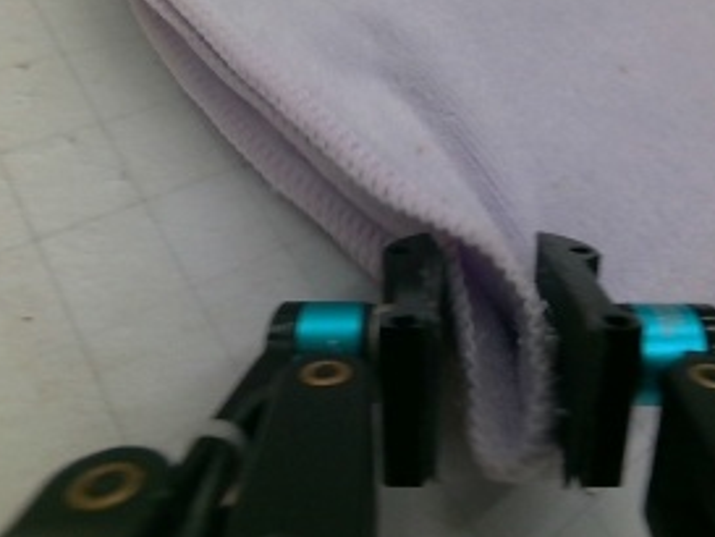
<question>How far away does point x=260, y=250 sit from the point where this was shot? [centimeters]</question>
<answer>Roughly 11.9 cm from the viewpoint.</answer>
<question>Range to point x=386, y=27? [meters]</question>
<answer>Somewhere near 0.134 m.</answer>
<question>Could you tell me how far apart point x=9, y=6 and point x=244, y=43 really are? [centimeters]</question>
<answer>About 7.9 cm.</answer>
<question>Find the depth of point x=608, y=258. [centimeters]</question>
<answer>Somewhere near 10.9 cm.</answer>
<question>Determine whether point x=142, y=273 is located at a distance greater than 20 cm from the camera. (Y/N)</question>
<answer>N</answer>
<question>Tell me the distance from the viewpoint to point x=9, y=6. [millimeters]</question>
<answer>Close to 148 mm.</answer>
